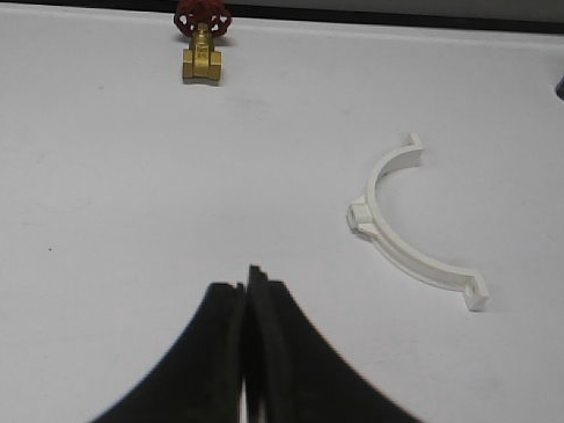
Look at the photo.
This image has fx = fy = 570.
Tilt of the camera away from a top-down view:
39°
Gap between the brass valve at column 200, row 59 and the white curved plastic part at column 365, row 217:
15.9cm
